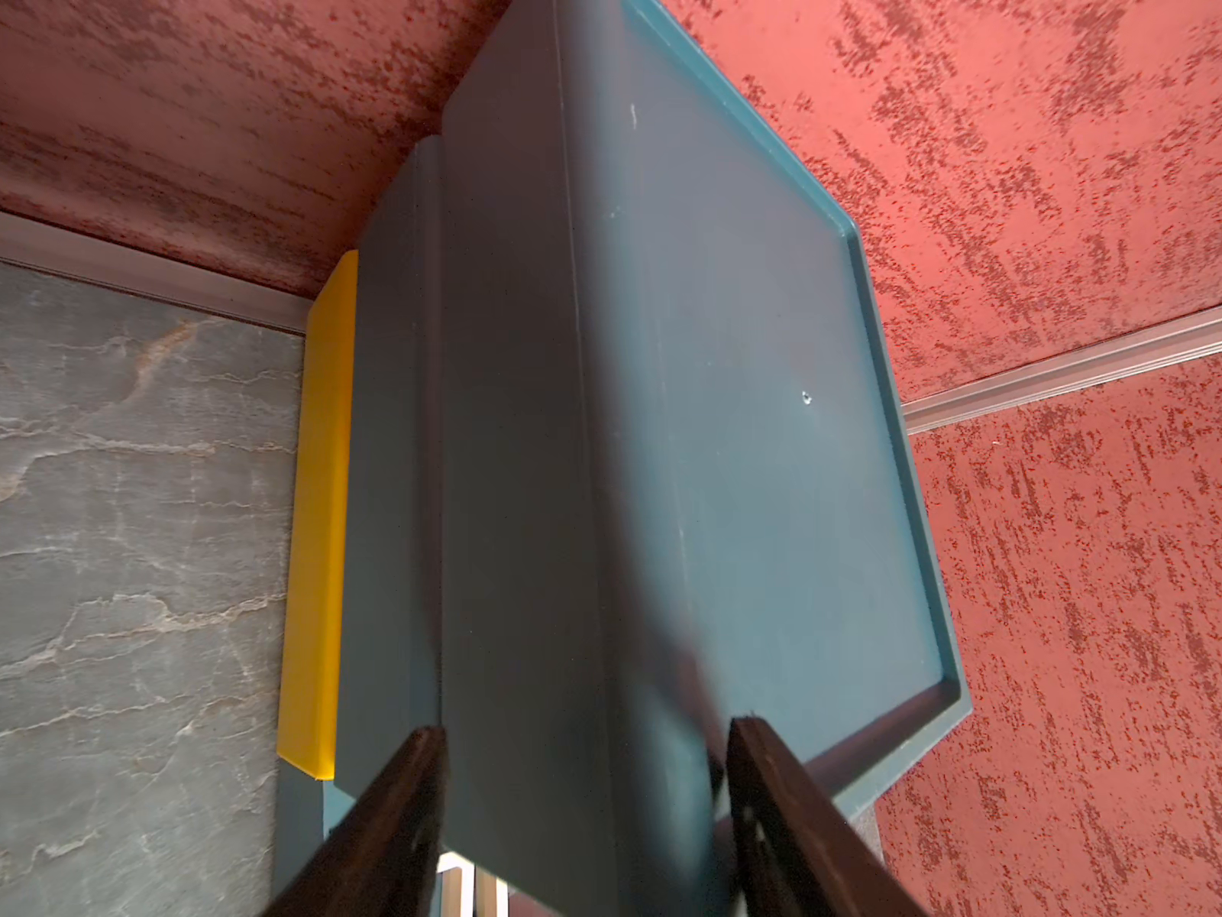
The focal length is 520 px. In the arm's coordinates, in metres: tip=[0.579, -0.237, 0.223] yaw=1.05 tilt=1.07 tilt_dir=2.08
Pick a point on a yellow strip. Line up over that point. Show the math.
Yellow strip: at (316, 549)
Spot straight below the gripper: (589, 746)
Offset right in the image ≈ -0.013 m
Offset up in the image ≈ 0.056 m
Image right, in the arm's axes = (cos(yaw), sin(yaw)) = (cos(1.05), sin(1.05)) = (0.498, 0.867)
Image up, in the arm's axes = (-sin(yaw), cos(yaw)) = (-0.867, 0.498)
Move = offset right · image right + offset up · image up = -0.013 · (0.498, 0.867) + 0.056 · (-0.867, 0.498) = (-0.055, 0.017) m
Goal = tip + move = (0.579, -0.237) + (-0.055, 0.017) = (0.524, -0.220) m
Distance to move = √((-0.055)² + 0.017²) = 0.058 m
Lined up already (within 0.02 m)? 0.058 ≥ 0.02, so no
